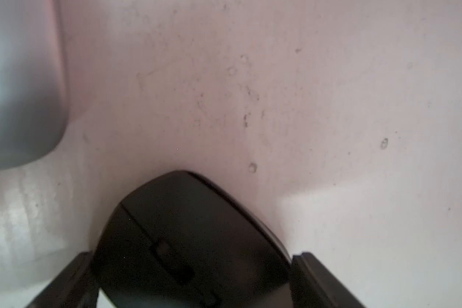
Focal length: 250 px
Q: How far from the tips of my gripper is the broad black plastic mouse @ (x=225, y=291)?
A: Roughly 11 mm.
